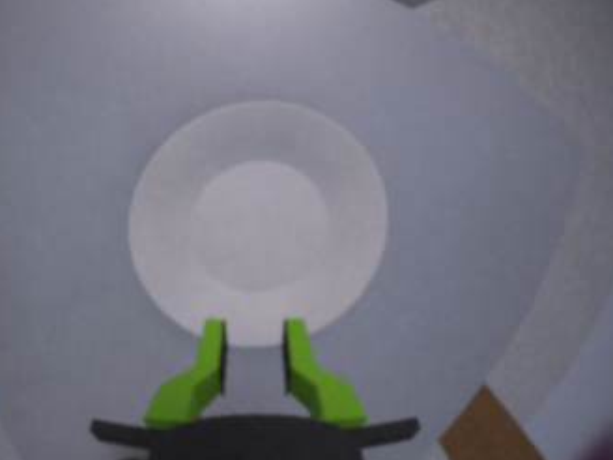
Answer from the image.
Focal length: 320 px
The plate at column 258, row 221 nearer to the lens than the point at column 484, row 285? yes
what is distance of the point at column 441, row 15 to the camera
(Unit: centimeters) The point at column 441, row 15 sits about 104.3 centimeters away.
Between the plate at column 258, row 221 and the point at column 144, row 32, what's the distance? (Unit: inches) About 5.6 inches, straight-line.
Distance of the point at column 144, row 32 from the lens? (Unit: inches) The point at column 144, row 32 sits about 5.7 inches away.
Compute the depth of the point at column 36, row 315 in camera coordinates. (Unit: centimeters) The depth is 18.1 centimeters.
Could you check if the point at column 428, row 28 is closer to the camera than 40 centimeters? yes
